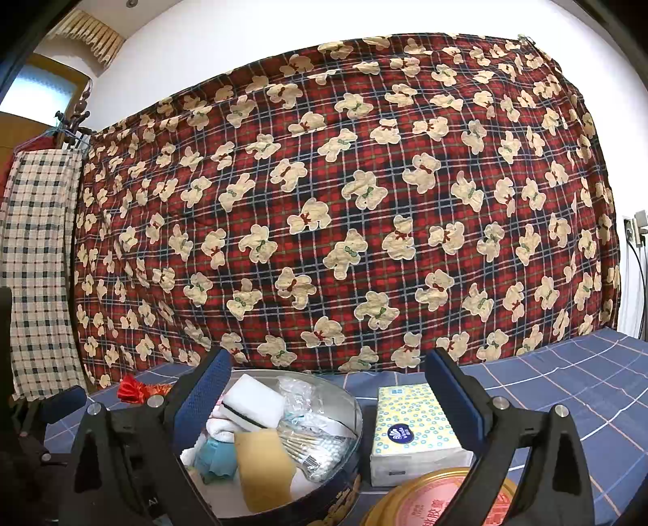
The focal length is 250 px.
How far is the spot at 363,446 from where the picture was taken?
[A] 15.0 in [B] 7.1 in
B
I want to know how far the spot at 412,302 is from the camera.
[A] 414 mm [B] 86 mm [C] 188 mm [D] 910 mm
A
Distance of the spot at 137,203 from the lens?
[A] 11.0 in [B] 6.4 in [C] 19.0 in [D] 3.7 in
C
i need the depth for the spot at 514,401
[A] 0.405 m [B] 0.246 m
B
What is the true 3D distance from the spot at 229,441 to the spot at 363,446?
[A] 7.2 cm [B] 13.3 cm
B
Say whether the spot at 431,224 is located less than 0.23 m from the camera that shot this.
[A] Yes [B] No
B
